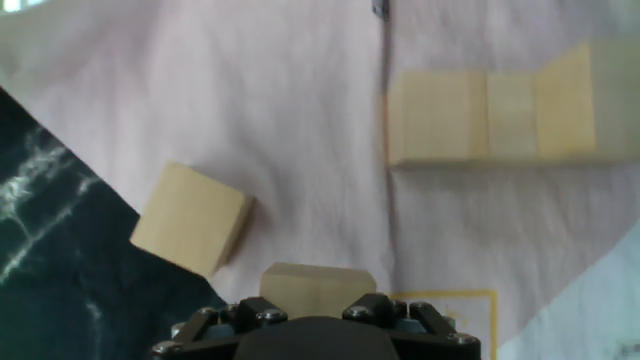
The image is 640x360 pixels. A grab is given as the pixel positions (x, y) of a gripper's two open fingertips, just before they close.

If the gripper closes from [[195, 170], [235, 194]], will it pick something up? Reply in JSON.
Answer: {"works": false, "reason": "too_narrow"}

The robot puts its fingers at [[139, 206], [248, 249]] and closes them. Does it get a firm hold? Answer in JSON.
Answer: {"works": true}

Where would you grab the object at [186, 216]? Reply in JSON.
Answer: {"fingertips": [[146, 188], [250, 250]]}

